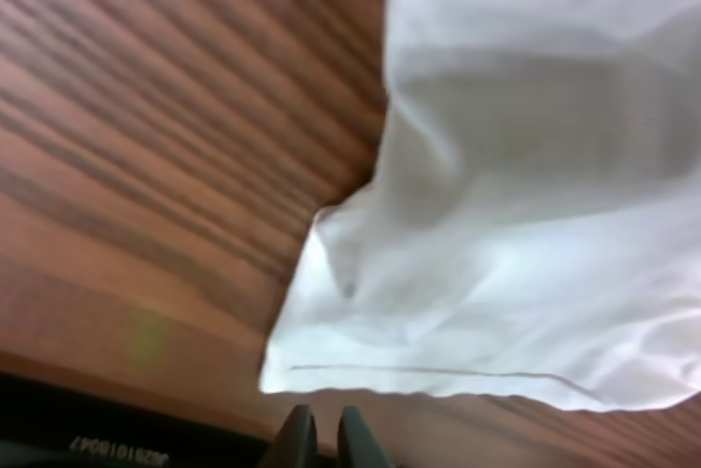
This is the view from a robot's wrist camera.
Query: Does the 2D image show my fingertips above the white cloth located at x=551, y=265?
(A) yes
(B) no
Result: B
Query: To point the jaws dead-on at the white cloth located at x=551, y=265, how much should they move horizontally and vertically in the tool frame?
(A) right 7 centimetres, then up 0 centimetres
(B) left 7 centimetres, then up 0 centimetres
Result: A
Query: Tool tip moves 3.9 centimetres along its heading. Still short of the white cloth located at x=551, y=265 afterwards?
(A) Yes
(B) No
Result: A
